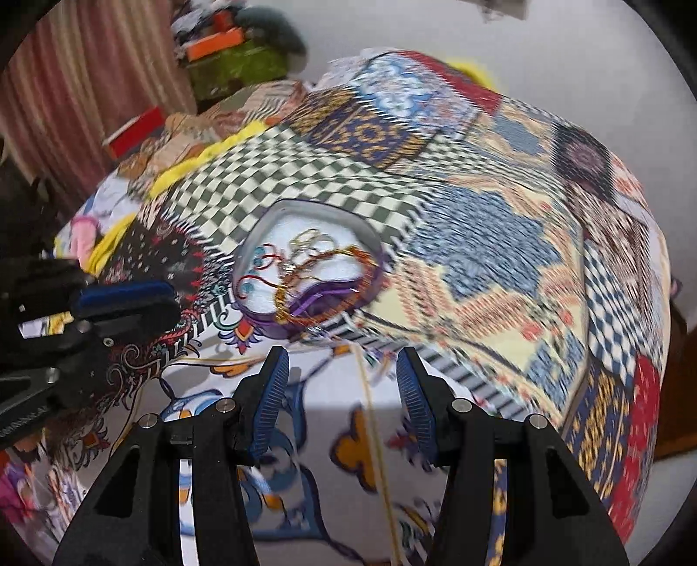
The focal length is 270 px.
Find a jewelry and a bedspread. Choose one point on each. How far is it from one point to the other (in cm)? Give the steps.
Jewelry: pixel (364, 258), depth ≈ 16.4 cm
Bedspread: pixel (528, 280), depth ≈ 15.8 cm
Offset across the image ≈ 12.0 cm
Depth offset = 16.4 - 15.8 = 0.6 cm
Distance = √(offset across the image² + depth offset²) = √(12.0² + 0.6²) = 12.0 cm
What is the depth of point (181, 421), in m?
0.069
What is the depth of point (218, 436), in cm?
6.2
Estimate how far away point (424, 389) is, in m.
0.086
